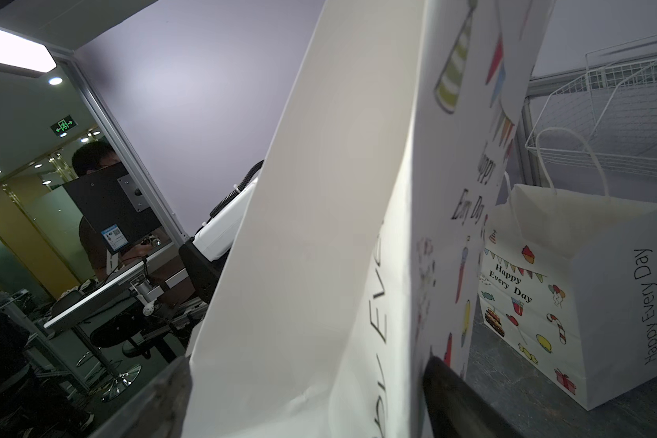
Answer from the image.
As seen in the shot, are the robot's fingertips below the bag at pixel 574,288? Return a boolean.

true

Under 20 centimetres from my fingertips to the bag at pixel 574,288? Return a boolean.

false

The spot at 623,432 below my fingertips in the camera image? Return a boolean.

true

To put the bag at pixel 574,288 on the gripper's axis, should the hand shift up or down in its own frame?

down

